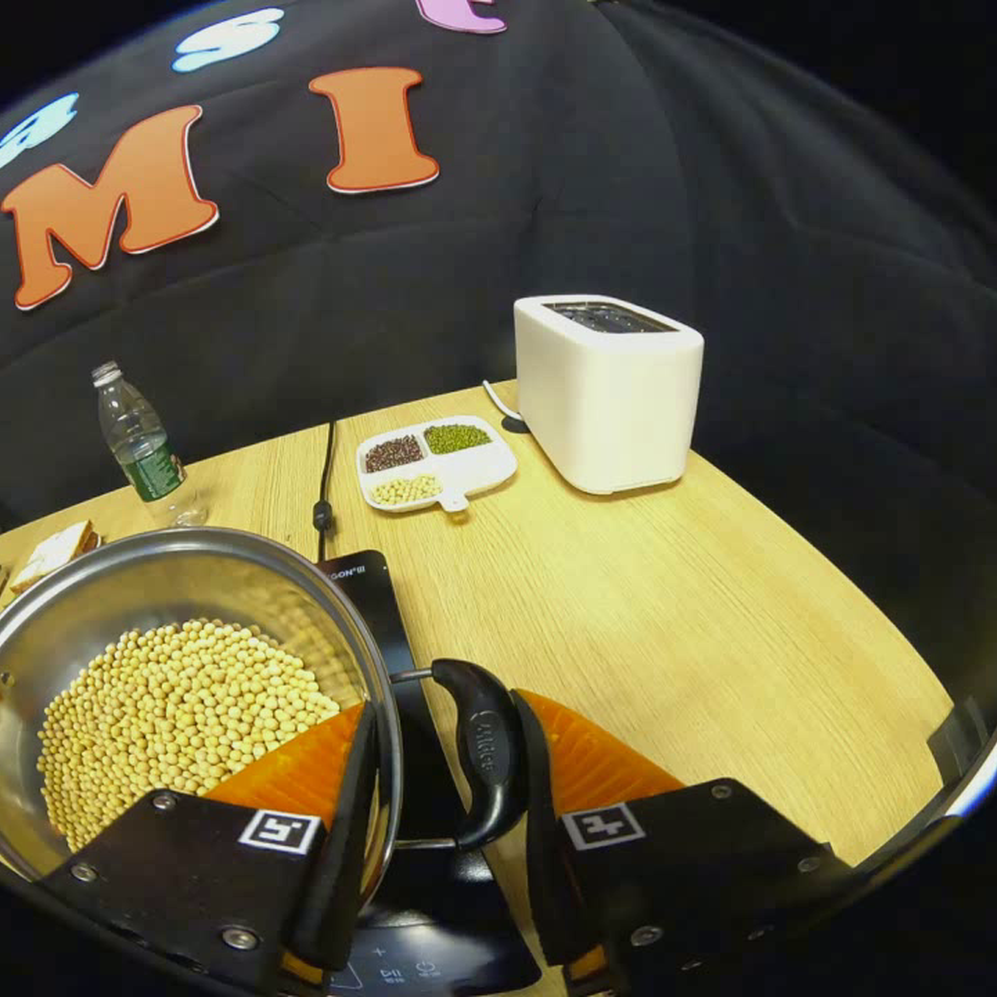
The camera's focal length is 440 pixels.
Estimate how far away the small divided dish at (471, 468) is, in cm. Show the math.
Real size: about 15.4 cm
Edge pixels: (359, 484), (511, 451)
Size in the image = sqrt((511 - 359)^2 + (484 - 451)^2) = 156 px
Distance from the camera = focal length * real size / size in the image = 440 * 15.4 / 156 = 43.4 cm
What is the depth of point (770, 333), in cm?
54.0
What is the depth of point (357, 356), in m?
0.594
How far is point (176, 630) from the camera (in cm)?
22.5
